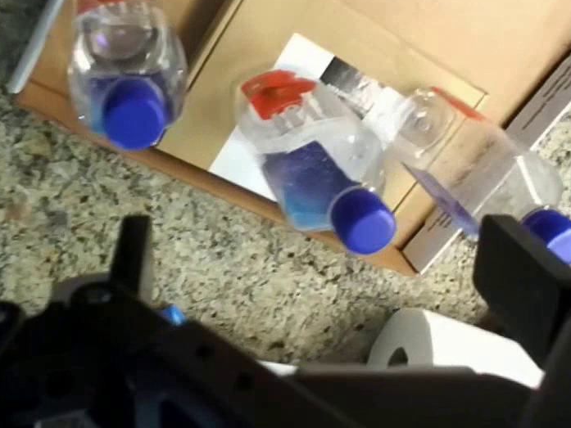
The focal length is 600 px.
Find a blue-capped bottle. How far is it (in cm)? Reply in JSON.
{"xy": [127, 69], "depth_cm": 30.8}
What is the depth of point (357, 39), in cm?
45.7
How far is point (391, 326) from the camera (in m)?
0.639
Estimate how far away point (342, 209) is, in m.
0.323
